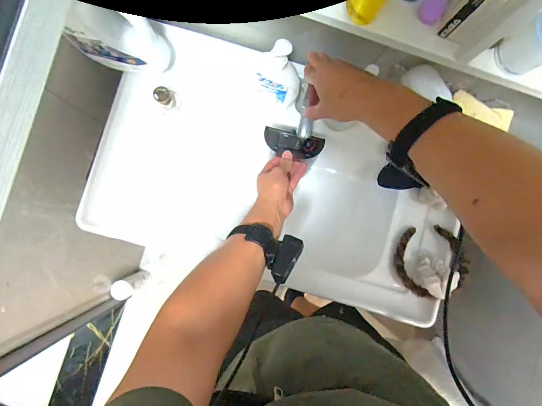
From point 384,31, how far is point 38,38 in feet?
1.242

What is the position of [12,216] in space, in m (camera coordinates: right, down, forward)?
(-0.529, 0.029, 0.604)

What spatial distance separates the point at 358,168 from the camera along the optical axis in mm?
727

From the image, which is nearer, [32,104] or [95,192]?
[32,104]

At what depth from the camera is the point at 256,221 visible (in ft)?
1.540

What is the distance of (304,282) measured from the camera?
681 mm

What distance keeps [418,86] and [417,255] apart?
368mm

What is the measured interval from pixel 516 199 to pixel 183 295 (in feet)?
1.097

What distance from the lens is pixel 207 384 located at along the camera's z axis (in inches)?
11.70

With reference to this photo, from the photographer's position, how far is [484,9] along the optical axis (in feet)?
0.956

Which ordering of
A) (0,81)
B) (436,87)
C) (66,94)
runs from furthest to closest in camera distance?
(66,94) → (436,87) → (0,81)

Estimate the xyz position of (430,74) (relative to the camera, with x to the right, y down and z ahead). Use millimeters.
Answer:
(282, -227, 524)

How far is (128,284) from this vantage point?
3.853 feet

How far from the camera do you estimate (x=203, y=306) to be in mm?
335

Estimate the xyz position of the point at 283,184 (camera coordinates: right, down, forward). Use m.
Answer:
(0.023, -0.033, 0.531)

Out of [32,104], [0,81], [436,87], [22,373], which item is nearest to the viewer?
[0,81]

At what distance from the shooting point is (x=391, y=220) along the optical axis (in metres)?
0.702

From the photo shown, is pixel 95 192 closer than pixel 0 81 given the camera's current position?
No

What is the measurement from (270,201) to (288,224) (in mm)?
316

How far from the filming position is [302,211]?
2.624ft

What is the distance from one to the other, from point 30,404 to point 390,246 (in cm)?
172.7

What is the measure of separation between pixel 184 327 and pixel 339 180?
1.799 feet

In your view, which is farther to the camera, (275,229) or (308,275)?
(308,275)
